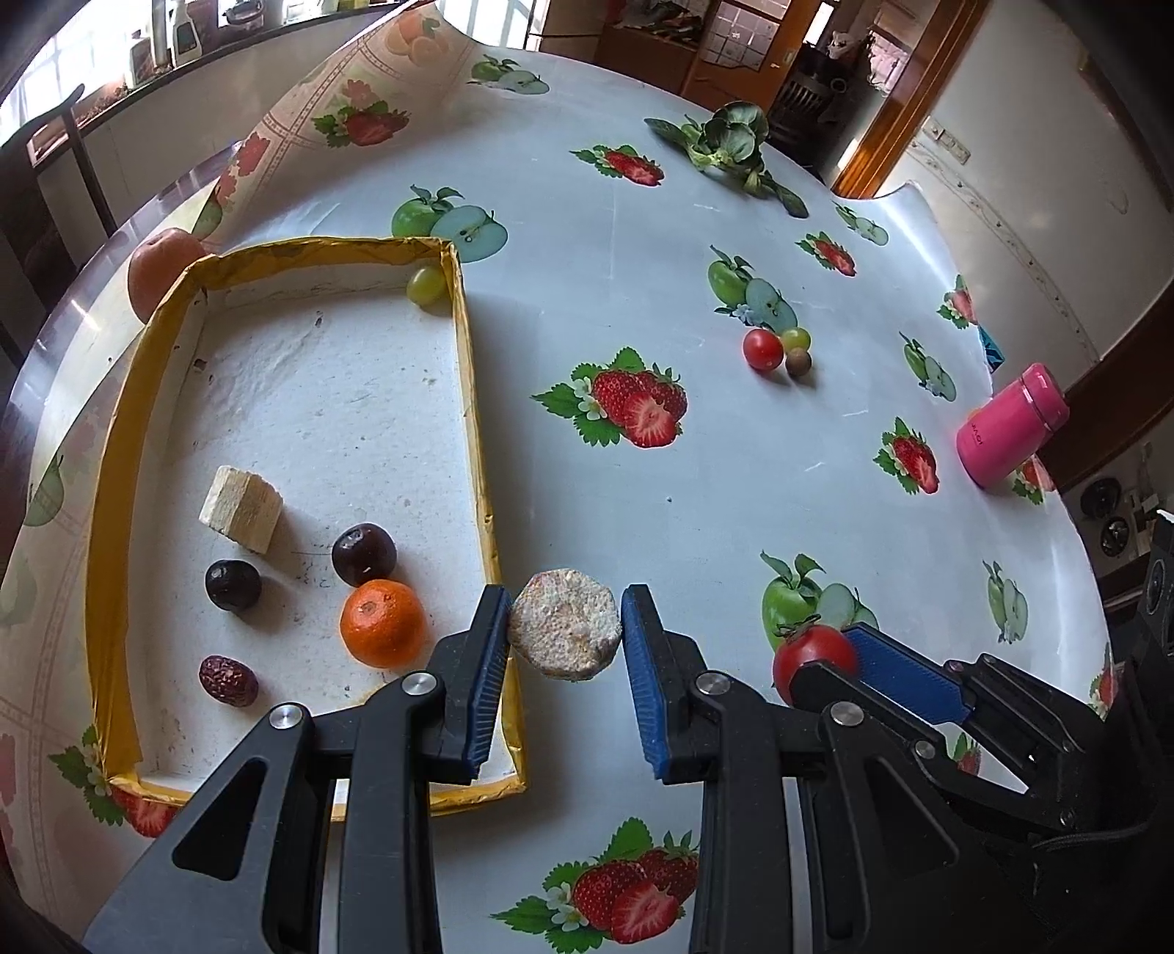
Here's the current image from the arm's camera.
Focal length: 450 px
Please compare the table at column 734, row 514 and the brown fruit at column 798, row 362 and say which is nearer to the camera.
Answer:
table
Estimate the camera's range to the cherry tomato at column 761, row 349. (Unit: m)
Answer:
0.288
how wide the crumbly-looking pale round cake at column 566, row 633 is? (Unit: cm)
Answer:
3.0
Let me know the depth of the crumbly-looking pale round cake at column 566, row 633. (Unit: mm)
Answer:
112
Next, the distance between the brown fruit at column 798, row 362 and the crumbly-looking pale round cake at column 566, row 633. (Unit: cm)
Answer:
28.6
